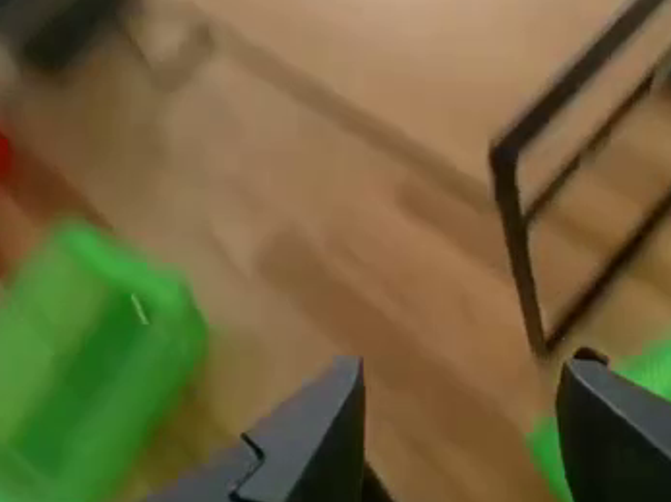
**Which of these is closer to the viewer: the spot at <364, 354> or the spot at <407, 85>?**
The spot at <407, 85>.

**Which of these is closer to the viewer: the spot at <161, 118> or the spot at <526, 16>?**
The spot at <526, 16>.

**Which of these is closer to the viewer: the spot at <53, 207> or the spot at <176, 381>?**
The spot at <176, 381>.

**What's the range from the camera to the spot at <130, 419>? (Unit: metres)**
0.369 m.

**Distance between the spot at <161, 118> and the spot at <53, 207> please
(Unit: metres)**
0.102 m.

